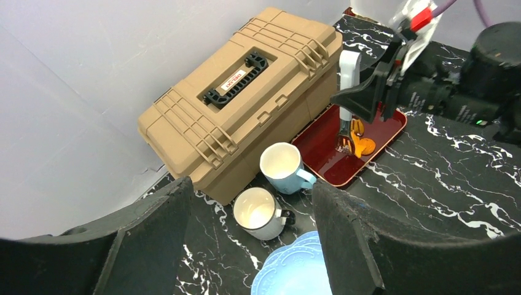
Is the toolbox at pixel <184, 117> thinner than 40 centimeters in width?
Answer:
yep
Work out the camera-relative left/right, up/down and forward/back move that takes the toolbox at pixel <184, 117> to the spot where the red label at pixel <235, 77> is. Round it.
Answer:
10 centimeters right, then 9 centimeters up, then 4 centimeters forward
